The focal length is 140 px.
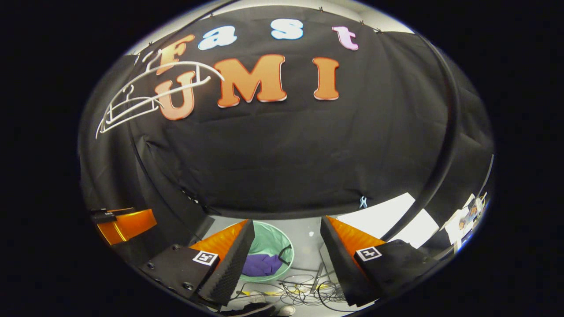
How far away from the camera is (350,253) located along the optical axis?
76mm

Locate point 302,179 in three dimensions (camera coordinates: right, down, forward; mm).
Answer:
(143, 149, 1030)

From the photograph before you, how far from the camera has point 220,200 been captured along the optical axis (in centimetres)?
113.0

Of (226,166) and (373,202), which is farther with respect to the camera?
(373,202)

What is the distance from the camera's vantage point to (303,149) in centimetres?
87.5

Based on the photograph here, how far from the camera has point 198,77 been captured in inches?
20.14

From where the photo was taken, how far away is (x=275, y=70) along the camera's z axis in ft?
1.918

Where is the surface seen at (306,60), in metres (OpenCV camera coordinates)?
(0.130, -0.636, 0.574)

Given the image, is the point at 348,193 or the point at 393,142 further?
the point at 348,193

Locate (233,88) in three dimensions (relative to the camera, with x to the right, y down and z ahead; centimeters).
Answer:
(-25.4, -42.5, 59.8)

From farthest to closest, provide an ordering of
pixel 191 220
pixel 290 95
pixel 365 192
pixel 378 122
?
pixel 365 192 → pixel 191 220 → pixel 378 122 → pixel 290 95

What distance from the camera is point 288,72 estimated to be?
23.80 inches

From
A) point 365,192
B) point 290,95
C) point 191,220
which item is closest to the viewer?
point 290,95

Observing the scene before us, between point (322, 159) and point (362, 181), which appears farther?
point (362, 181)

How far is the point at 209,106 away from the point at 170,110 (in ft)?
0.909

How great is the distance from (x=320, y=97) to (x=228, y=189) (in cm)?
98.6

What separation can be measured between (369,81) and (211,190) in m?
1.503

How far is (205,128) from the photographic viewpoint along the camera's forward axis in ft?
2.363

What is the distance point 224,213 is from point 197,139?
2.980ft

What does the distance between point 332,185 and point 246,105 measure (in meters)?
0.915

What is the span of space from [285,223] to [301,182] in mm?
568

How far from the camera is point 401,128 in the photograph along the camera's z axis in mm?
825

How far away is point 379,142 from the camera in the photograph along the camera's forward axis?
2.914 ft
